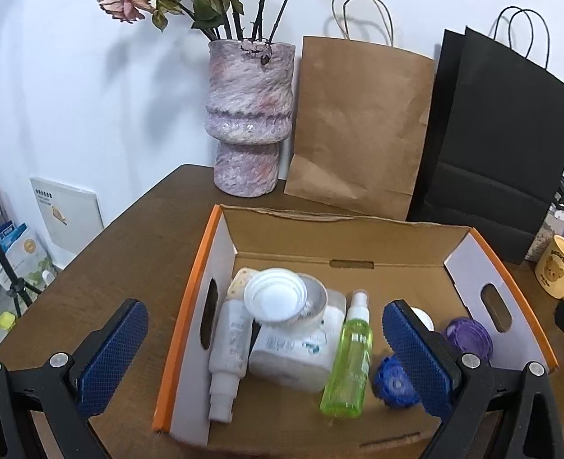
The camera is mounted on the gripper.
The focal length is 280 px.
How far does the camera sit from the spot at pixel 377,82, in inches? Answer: Around 13.3 inches
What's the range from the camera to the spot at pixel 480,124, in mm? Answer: Around 286 millimetres
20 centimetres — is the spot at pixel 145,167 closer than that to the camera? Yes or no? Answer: No
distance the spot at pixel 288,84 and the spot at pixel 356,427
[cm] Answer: Around 40.0 centimetres
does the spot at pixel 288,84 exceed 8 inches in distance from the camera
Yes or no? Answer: Yes
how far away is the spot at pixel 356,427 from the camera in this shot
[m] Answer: Around 0.173 metres
